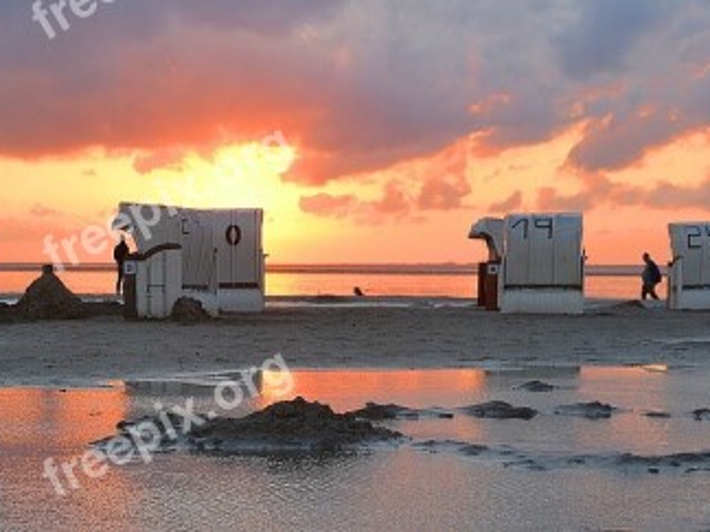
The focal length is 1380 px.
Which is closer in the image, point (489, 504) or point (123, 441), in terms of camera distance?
point (489, 504)

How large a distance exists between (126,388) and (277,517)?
306 inches

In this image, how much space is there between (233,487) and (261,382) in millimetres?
7772

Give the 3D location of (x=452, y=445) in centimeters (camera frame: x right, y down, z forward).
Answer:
(78, 145, 1129)

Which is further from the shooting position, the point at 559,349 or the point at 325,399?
the point at 559,349

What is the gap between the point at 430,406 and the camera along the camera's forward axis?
14.3 m

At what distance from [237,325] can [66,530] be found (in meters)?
22.2

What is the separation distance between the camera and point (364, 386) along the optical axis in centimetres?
1657

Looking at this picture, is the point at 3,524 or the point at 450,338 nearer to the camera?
the point at 3,524

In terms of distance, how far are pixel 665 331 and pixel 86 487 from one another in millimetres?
22645

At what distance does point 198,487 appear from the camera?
9036mm

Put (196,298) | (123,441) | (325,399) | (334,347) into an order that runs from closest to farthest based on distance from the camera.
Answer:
(123,441)
(325,399)
(334,347)
(196,298)

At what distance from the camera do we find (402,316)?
35.6 metres

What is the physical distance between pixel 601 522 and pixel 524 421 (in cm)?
495

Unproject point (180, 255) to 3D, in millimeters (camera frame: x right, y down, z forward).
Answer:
(-3981, -250, 31350)

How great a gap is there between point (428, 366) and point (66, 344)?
6629 mm

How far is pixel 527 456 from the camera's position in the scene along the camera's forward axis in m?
10.7

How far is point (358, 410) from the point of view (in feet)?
43.6

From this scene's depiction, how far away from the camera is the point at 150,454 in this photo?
10.4 m

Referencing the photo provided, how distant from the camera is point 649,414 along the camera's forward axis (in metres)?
13.7

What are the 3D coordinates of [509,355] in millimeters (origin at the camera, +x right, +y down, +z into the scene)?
(2425, 1423, 22212)

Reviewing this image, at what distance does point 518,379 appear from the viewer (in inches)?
697

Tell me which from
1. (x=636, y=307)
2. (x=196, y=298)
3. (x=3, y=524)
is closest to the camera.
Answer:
(x=3, y=524)
